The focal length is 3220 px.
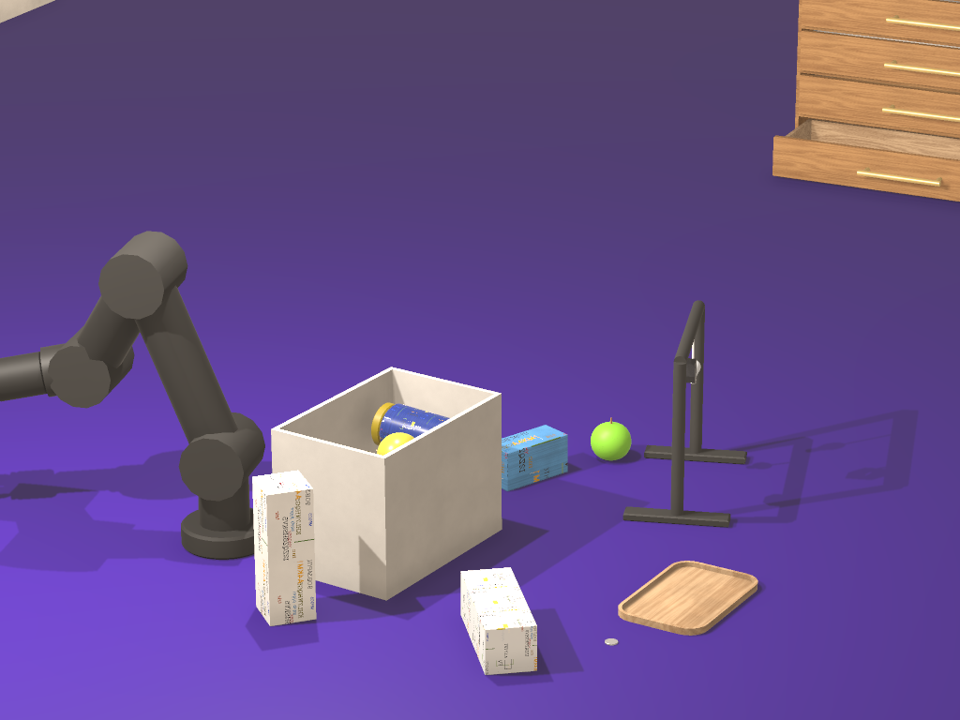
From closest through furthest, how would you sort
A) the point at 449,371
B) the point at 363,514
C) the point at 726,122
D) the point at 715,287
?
the point at 363,514
the point at 449,371
the point at 715,287
the point at 726,122

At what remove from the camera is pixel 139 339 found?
5604 mm

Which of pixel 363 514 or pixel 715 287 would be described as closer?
pixel 363 514

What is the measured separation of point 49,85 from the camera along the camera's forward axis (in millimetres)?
7105

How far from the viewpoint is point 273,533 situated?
4476 millimetres

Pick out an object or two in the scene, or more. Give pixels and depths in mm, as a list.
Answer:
- tray (687, 597): 4603 mm

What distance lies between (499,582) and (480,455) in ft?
0.989

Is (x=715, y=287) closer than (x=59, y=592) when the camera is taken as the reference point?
No

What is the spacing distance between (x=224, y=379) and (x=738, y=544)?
1065mm

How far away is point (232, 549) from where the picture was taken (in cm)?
473.0

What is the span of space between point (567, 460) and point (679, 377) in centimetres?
33.5

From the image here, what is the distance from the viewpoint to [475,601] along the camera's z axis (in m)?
4.438

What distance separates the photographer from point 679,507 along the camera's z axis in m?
4.848

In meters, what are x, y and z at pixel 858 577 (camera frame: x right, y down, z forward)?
(0.549, 0.316, 4.671)

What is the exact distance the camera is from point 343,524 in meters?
4.606

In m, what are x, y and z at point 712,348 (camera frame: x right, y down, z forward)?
(0.402, -0.020, 5.556)

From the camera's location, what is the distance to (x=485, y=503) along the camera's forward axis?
4.781m

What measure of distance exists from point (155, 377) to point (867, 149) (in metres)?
1.653
